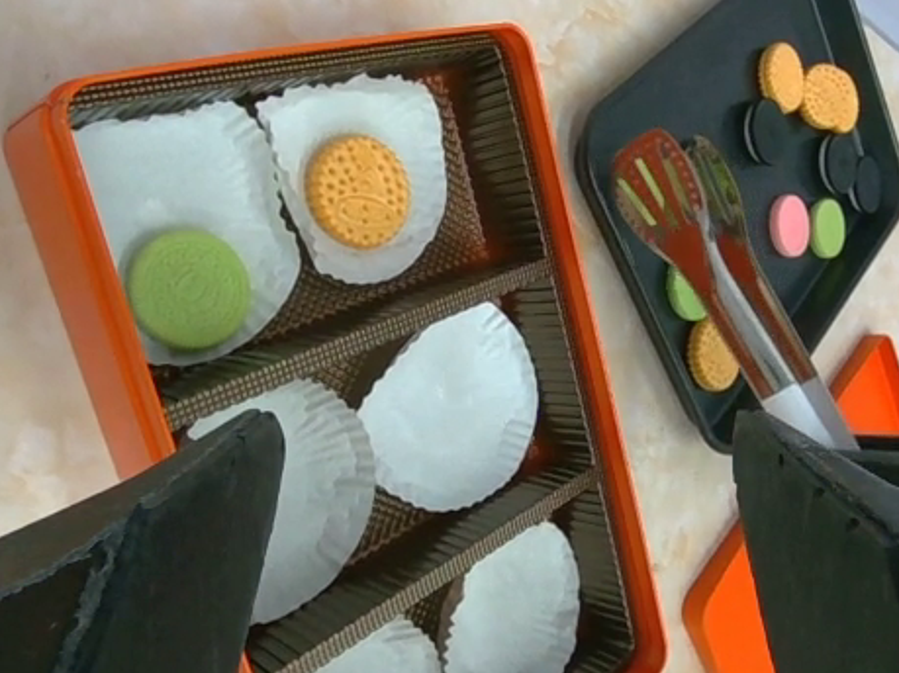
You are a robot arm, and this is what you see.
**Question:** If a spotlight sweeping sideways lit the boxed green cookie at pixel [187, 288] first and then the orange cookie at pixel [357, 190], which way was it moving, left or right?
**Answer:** Right

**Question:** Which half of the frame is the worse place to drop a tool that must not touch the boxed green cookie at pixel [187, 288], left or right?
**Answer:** Left

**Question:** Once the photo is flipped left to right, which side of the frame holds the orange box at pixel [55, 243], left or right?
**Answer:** Right

